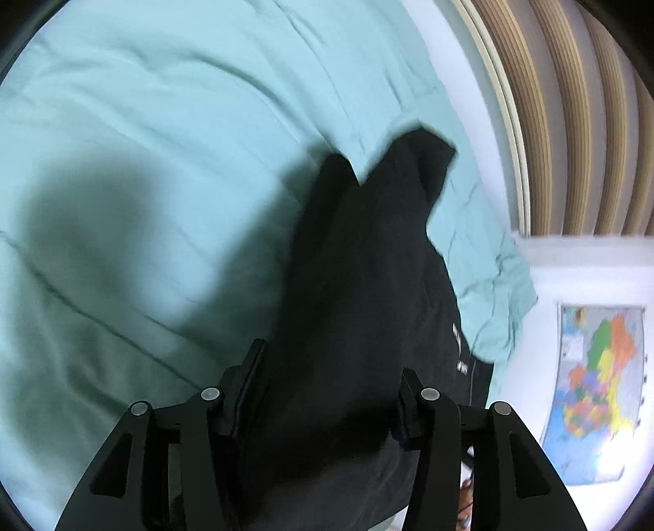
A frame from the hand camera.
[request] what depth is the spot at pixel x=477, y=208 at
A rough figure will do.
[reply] 0.76 m
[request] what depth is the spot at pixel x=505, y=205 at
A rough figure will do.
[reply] 0.86 m
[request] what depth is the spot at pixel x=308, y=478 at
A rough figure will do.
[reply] 0.07 m
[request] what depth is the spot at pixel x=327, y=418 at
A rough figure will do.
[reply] 0.08 m
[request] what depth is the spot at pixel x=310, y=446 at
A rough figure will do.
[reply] 0.07 m
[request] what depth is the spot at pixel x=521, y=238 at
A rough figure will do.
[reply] 0.92 m
